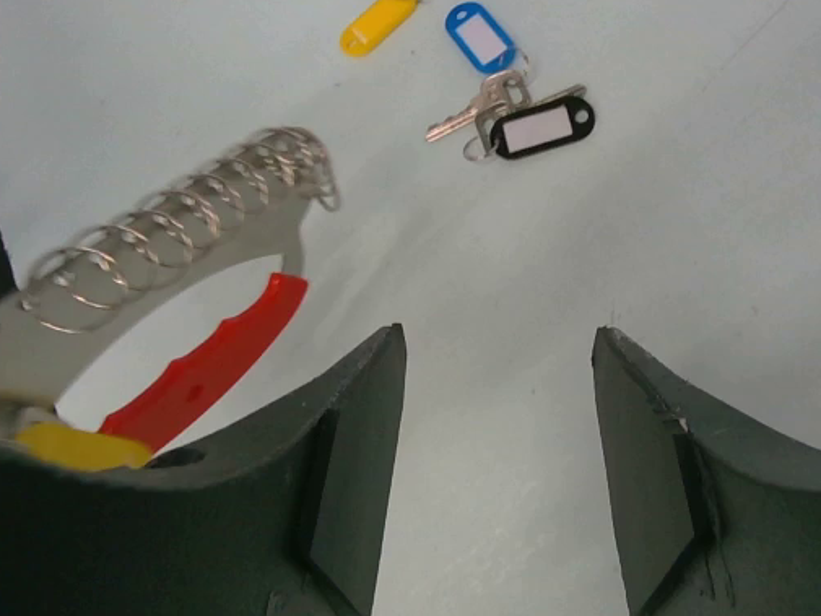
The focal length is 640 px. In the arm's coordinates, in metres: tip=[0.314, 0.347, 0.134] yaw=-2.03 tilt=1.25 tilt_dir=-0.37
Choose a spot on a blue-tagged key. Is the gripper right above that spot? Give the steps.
Blue-tagged key: at (490, 49)
Spot straight below the gripper: (577, 406)
Error right in the image ~ -0.033 m
Error up in the image ~ 0.171 m
Image right, in the arm's axes = (cos(yaw), sin(yaw)) = (cos(-2.03), sin(-2.03)) = (-0.443, -0.896)
Image up, in the arm's axes = (-sin(yaw), cos(yaw)) = (0.896, -0.443)
Move = error right * image right + error up * image up = -0.033 * (-0.443, -0.896) + 0.171 * (0.896, -0.443) = (0.168, -0.046) m
Target = tip + move = (0.314, 0.347) + (0.168, -0.046) = (0.482, 0.301) m
Length of the move = sqrt(0.168**2 + (-0.046)**2) = 0.174 m
Lined up (within 0.02 m)? 0.174 >= 0.02, so no
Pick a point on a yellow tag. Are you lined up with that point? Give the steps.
Yellow tag: at (392, 8)
Spot straight below the gripper: (577, 406)
Error right in the image ~ -0.086 m
Error up in the image ~ 0.206 m
Image right, in the arm's axes = (cos(yaw), sin(yaw)) = (cos(-2.03), sin(-2.03)) = (-0.443, -0.896)
Image up, in the arm's axes = (-sin(yaw), cos(yaw)) = (0.896, -0.443)
Move = error right * image right + error up * image up = -0.086 * (-0.443, -0.896) + 0.206 * (0.896, -0.443) = (0.223, -0.014) m
Target = tip + move = (0.314, 0.347) + (0.223, -0.014) = (0.537, 0.333) m
Length of the move = sqrt(0.223**2 + (-0.014)**2) = 0.223 m
Lined up (within 0.02 m)? 0.223 >= 0.02, so no
